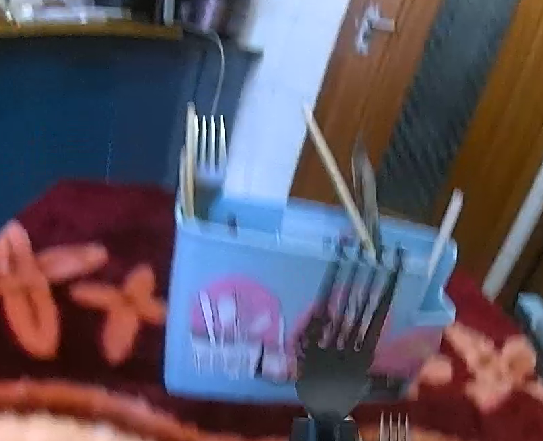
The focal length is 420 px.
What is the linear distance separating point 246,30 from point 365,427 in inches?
62.33

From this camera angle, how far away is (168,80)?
42.57 inches

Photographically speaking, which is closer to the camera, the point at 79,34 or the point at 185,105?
the point at 79,34

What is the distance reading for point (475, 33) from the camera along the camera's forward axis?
1244 millimetres

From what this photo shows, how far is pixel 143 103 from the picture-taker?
3.335 ft

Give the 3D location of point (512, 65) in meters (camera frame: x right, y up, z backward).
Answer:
(0.812, 0.609, -1.246)

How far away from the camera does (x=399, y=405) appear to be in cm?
27.1

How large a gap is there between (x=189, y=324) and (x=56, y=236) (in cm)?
22.9

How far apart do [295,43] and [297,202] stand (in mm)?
628

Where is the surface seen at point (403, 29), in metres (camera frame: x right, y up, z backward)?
(0.417, 0.687, -1.292)

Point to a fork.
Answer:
(345,334)

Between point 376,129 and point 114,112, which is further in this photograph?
point 376,129

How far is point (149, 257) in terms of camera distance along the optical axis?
0.382m

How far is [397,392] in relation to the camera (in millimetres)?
278

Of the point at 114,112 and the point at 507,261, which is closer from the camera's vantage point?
the point at 114,112

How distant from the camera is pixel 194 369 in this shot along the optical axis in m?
0.242

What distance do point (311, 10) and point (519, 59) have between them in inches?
29.98

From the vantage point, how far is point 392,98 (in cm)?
138.8
